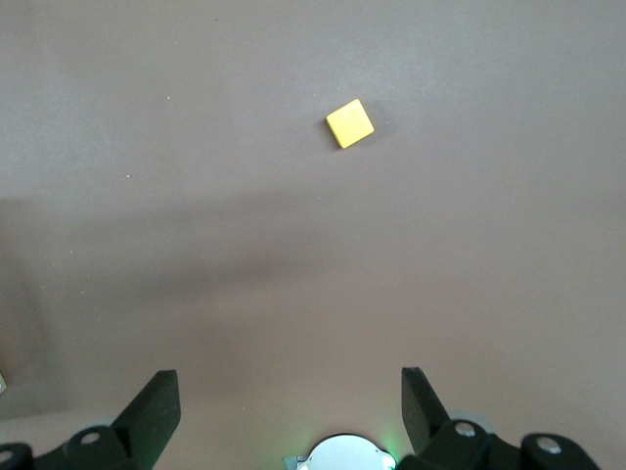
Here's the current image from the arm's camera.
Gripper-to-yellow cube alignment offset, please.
Right by 63 mm and up by 172 mm
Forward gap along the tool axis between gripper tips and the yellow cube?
385 mm
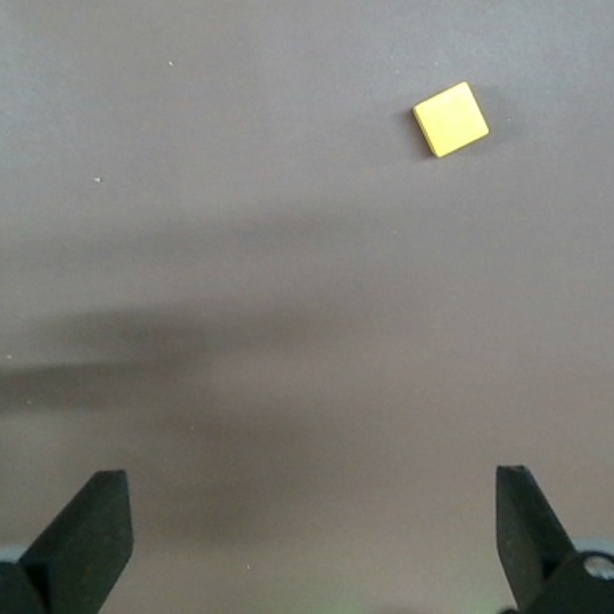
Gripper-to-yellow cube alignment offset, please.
Right by 101 mm and up by 129 mm
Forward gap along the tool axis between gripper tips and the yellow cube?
403 mm
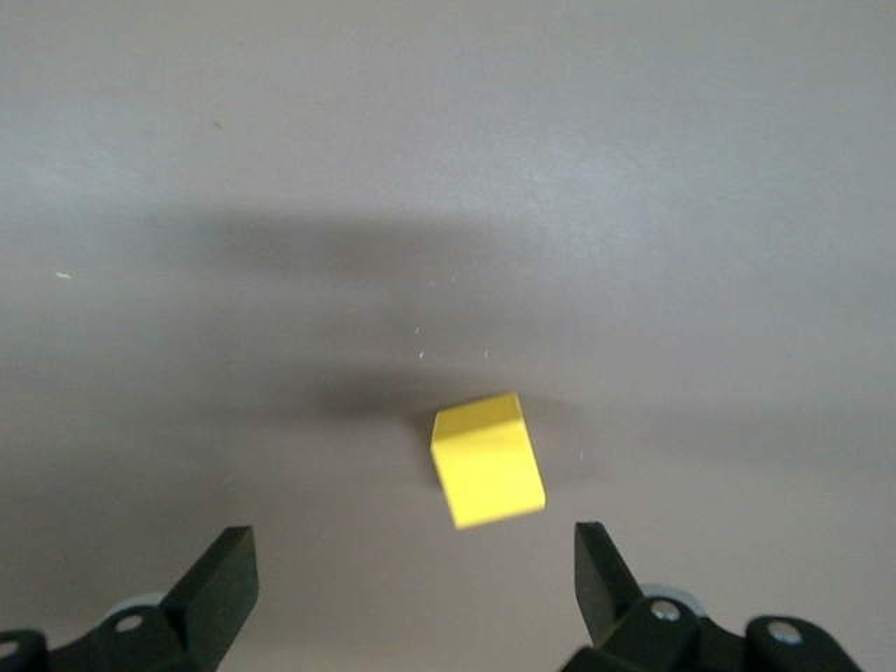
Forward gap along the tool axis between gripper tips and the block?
114 mm
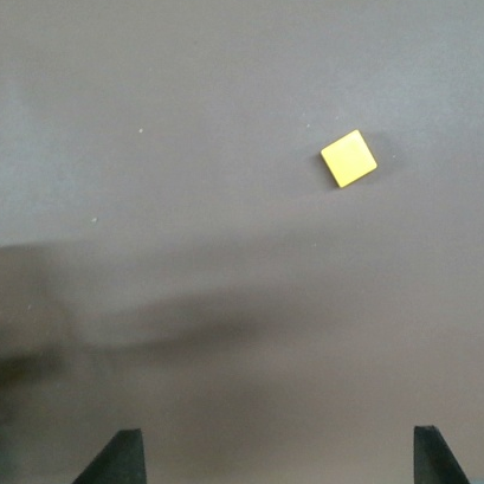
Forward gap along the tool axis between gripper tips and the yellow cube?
398 mm
